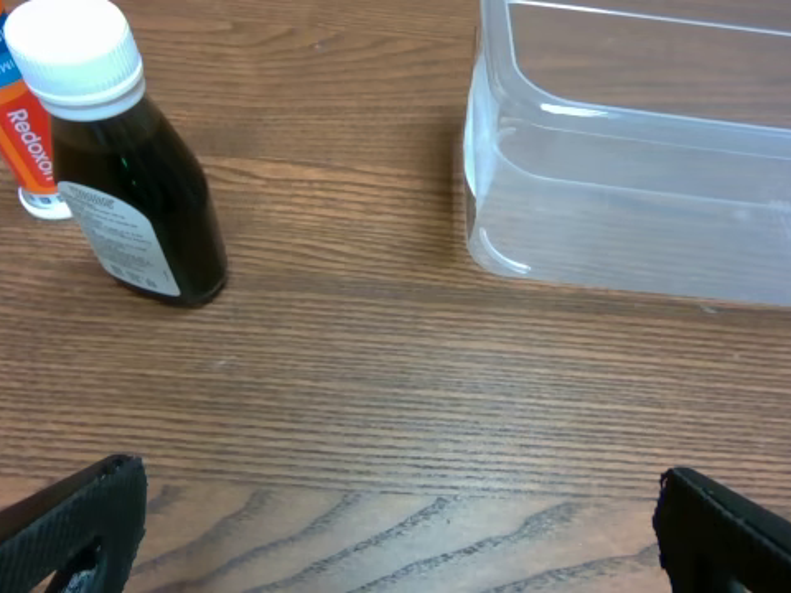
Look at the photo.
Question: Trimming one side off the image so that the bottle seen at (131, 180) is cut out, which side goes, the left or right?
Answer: left

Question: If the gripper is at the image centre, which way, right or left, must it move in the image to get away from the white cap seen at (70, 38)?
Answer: right

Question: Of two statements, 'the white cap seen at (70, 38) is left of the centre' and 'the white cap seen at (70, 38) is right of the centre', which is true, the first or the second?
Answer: the first

